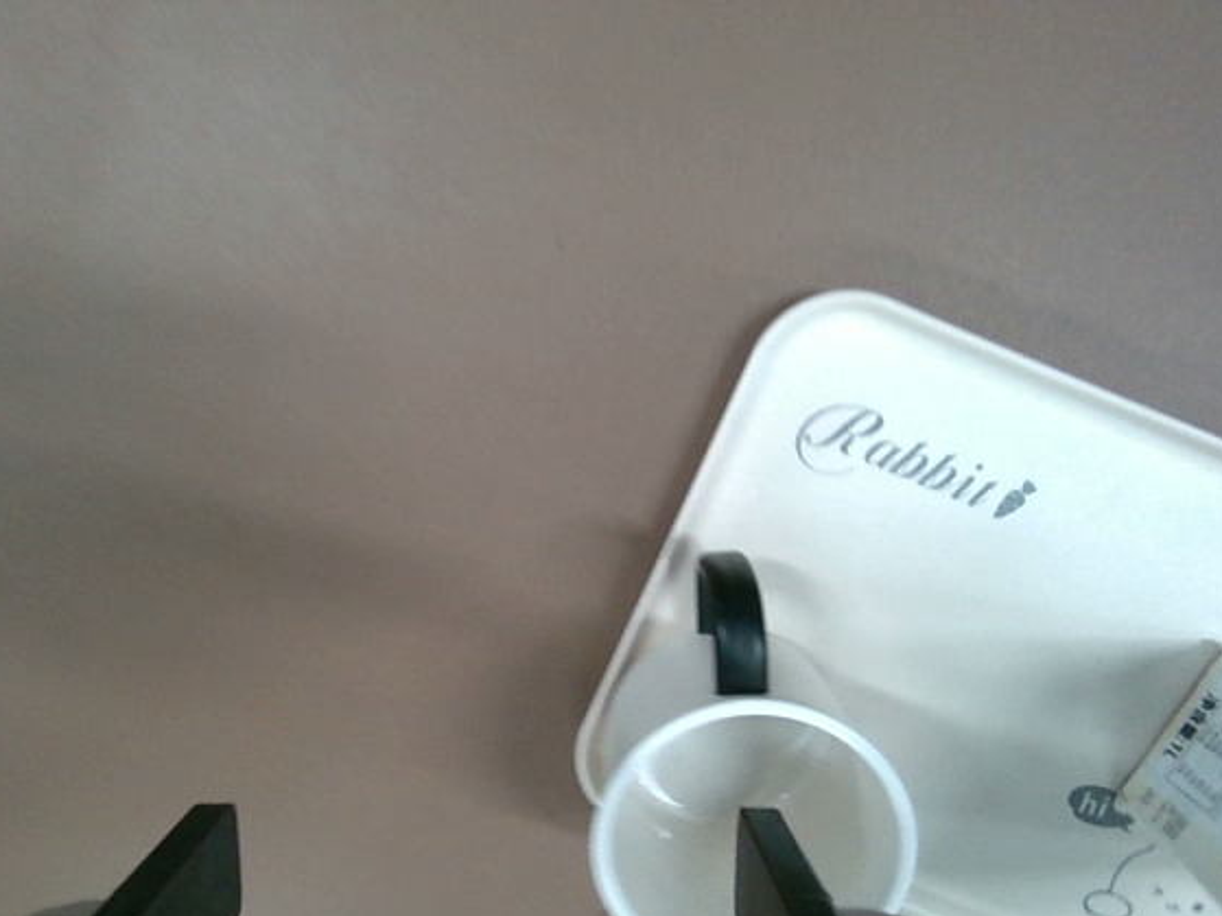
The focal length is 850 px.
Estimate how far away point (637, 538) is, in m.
0.324
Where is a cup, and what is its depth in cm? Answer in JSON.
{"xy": [687, 840], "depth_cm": 33.0}
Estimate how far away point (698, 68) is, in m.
0.286
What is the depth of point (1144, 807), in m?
0.315
